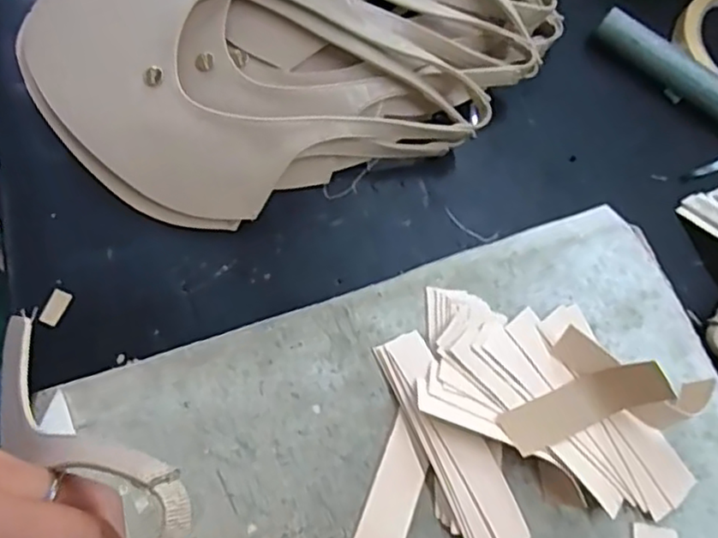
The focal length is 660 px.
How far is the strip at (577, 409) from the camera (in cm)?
28.0
